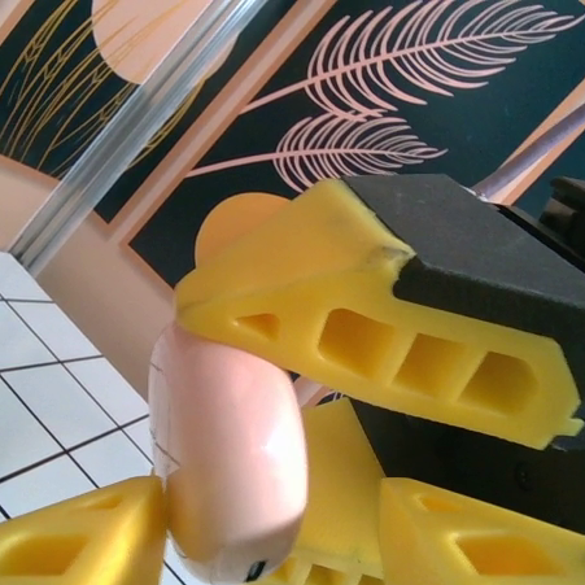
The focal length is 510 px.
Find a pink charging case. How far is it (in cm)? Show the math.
Location: (236, 454)
Opposite edges: (220, 345), (242, 582)
Span in the image = sqrt((242 - 220)^2 + (582 - 345)^2) = 238 px
Actual span: about 3.7 cm
Distance from the camera = focal length * actual span / span in the image = 510 * 3.7 / 238 = 7.9 cm
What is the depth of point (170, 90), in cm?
70.8
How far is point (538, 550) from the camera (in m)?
0.066
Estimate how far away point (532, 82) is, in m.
0.625
